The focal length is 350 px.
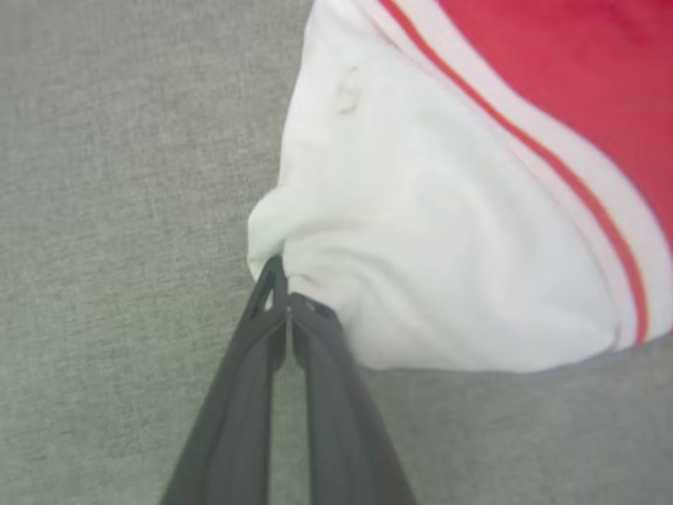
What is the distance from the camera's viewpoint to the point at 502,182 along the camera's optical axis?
11.5 centimetres

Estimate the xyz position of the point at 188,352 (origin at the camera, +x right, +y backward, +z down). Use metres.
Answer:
(-0.048, -0.108, 0.032)

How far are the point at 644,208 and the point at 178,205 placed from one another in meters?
0.156

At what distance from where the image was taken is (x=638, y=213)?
0.390 feet

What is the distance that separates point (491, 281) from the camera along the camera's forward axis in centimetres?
10.8

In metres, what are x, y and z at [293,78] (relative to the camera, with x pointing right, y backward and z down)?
(-0.015, -0.116, -0.061)

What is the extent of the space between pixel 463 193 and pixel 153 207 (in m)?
0.101

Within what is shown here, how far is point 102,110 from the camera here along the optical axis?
0.371 feet

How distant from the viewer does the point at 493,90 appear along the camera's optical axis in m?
0.120

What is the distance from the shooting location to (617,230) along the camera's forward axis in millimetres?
118

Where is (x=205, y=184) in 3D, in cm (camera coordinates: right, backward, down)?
(-4.4, -11.2, -2.3)

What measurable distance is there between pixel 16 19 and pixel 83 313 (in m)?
0.125

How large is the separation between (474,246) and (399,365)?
0.043 m

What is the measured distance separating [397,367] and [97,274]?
0.340 feet

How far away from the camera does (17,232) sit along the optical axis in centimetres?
10.8

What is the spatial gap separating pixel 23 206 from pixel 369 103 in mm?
127

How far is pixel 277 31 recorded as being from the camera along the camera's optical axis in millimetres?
118

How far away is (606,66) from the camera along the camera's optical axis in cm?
12.3
